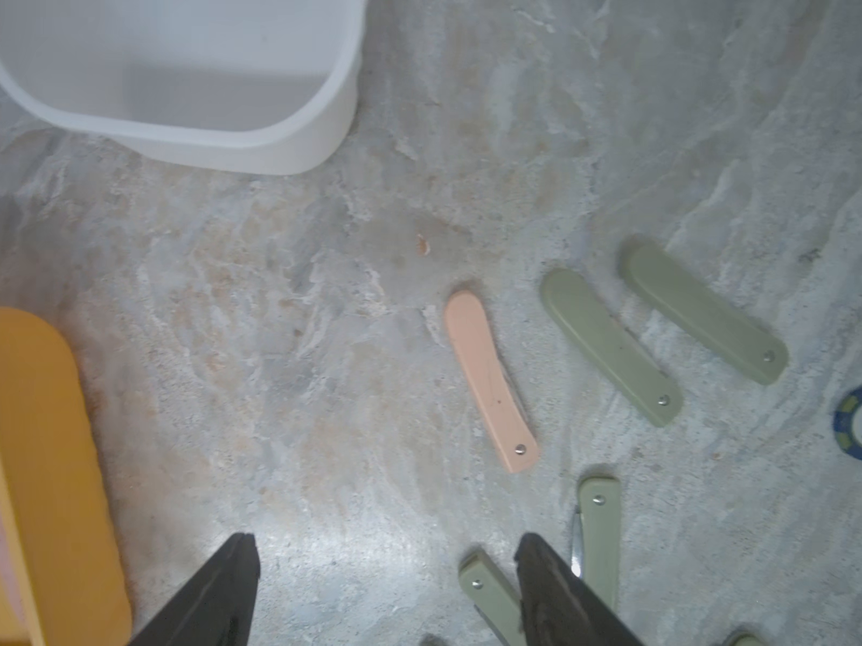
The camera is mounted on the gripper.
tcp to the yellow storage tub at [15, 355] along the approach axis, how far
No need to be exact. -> about 4 in
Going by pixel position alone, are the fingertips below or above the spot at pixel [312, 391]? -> below
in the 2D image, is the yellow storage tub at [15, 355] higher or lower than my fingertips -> higher
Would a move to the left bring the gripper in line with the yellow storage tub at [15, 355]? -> yes
